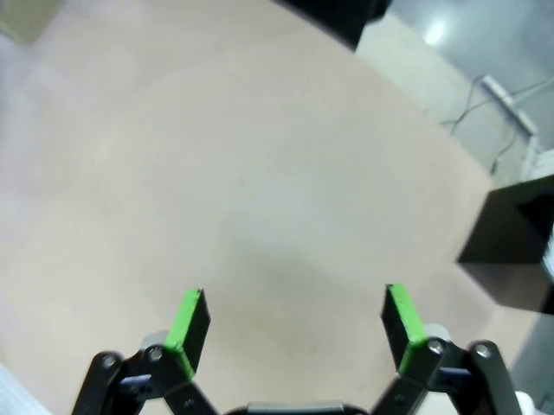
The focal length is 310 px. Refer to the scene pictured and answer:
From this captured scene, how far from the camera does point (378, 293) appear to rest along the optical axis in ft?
1.073

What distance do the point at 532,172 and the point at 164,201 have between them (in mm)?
1799

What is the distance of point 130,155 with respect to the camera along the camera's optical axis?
12.26 inches

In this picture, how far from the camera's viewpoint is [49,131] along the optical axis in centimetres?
30.2

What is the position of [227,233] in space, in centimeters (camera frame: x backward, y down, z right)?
(-31.6, 1.9, -5.1)

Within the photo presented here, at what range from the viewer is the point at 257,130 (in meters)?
0.328

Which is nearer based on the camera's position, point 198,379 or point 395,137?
point 198,379

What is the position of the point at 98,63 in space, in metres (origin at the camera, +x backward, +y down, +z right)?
(-0.315, -0.187, -0.222)

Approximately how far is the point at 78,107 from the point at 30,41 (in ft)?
0.585

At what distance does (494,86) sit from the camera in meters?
1.353

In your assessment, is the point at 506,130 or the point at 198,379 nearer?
the point at 198,379

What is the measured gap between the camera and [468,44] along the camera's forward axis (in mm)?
1367

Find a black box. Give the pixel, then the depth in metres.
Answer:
(511,246), 0.258 metres

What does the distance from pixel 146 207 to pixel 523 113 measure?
6.481ft

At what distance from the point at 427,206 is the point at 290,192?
16.3 centimetres

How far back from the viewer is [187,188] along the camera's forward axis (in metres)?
0.315

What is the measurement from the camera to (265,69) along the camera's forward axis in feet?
1.097

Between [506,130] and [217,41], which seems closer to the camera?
[217,41]
